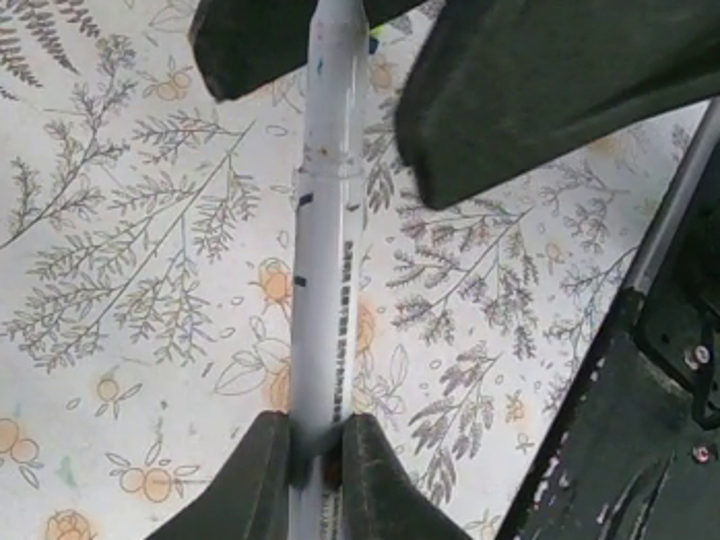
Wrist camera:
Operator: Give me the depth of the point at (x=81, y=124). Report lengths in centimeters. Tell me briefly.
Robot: About 37.7 cm.
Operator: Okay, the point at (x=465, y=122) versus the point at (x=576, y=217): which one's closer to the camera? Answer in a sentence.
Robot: The point at (x=465, y=122) is nearer the lens.
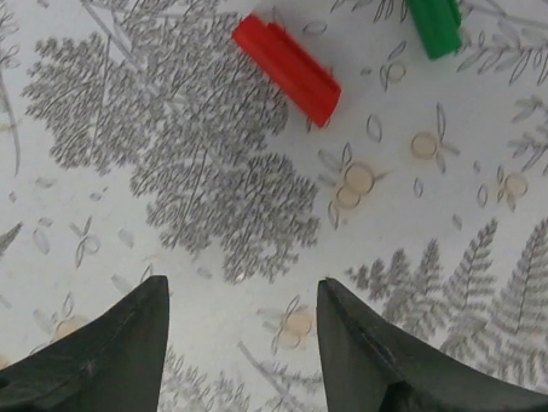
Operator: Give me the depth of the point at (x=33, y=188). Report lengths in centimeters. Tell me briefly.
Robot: About 19.8 cm.
